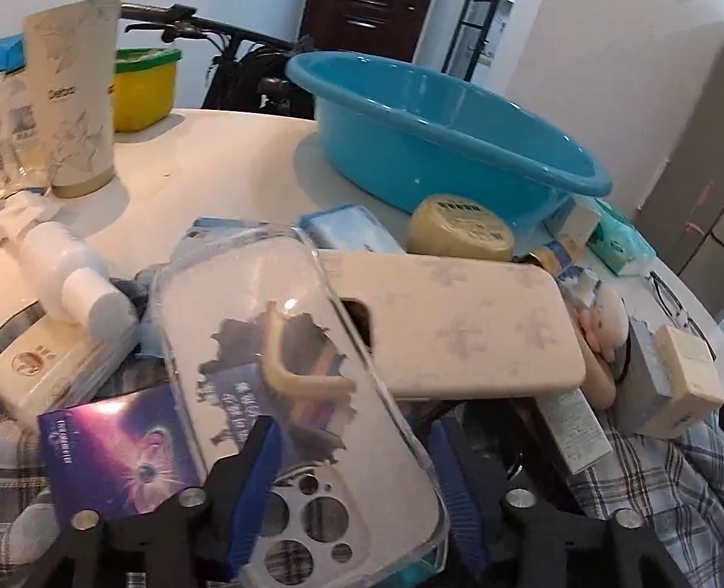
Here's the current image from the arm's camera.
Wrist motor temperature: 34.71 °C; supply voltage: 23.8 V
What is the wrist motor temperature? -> 34.71 °C
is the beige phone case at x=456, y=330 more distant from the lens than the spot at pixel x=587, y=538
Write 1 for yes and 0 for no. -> 1
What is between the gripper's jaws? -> A clear phone case
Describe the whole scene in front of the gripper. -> A white table is cluttered with small boxes, packets, bottles and phone cases, many of them lying on plaid fabric. A big blue basin stands toward the back, with a yellow and green container and a tall pale cup to the left. Behind the table are a bicycle, pale walls and a dark door.
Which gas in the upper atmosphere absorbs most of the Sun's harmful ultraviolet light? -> Ozone
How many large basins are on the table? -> One
